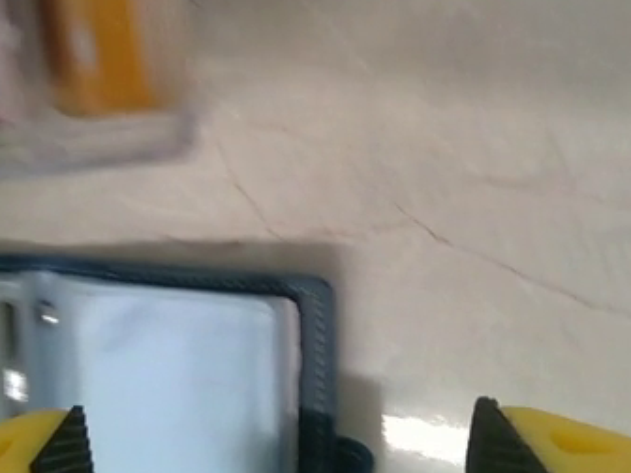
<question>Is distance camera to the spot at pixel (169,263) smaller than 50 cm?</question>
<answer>Yes.</answer>
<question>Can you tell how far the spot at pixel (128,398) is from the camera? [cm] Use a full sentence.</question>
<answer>The camera is separated from the spot at pixel (128,398) by 19.1 cm.</answer>
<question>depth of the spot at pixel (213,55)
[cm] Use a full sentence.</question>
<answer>The z-distance from the camera to the spot at pixel (213,55) is 17.8 cm.</answer>
